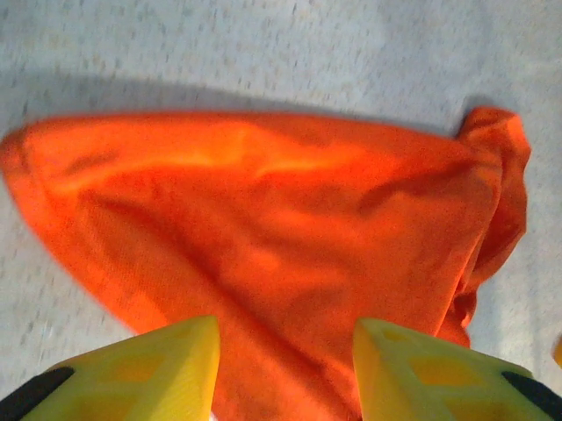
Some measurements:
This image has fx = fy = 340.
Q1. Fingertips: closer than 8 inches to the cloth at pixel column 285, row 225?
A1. yes

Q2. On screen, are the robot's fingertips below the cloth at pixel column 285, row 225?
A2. yes

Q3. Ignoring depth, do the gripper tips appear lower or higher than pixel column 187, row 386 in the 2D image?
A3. higher

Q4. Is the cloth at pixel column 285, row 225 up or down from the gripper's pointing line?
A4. down

